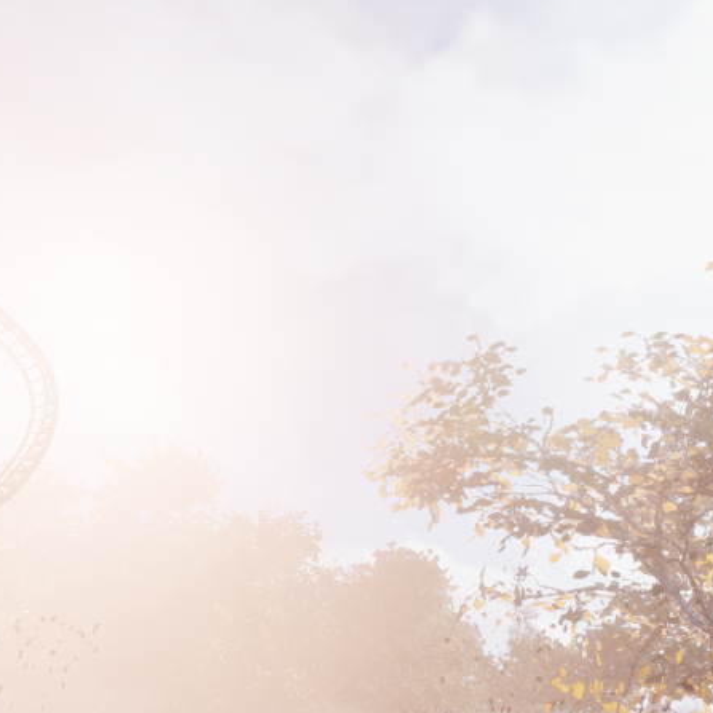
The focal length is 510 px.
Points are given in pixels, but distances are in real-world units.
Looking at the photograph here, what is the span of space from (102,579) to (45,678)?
12.1 m

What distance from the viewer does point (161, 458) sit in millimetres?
77087

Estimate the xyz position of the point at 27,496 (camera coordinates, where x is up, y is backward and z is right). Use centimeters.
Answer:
(-1675, -6243, -3970)

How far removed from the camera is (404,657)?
54824mm

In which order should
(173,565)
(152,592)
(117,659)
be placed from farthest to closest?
1. (173,565)
2. (152,592)
3. (117,659)

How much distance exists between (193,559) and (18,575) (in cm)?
2166

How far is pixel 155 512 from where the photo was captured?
80533mm

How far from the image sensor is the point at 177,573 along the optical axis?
238 feet

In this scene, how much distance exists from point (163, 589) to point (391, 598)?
101ft

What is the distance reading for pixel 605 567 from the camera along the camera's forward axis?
2580cm

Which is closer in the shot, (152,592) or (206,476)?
(152,592)

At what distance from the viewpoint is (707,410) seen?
27.3 meters

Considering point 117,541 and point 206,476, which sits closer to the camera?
point 117,541

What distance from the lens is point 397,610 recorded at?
207 ft

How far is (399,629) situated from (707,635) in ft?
173

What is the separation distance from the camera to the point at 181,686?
6082 cm

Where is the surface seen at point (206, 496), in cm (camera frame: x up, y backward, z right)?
(-2161, -8028, -2337)

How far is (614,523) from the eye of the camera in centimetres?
2384

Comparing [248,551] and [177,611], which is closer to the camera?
[177,611]

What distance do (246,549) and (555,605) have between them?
182ft

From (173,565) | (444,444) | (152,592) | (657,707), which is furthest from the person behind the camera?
(173,565)

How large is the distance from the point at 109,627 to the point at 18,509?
59.6 ft

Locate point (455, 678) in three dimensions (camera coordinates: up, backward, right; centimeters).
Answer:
(-3517, -5687, 1084)
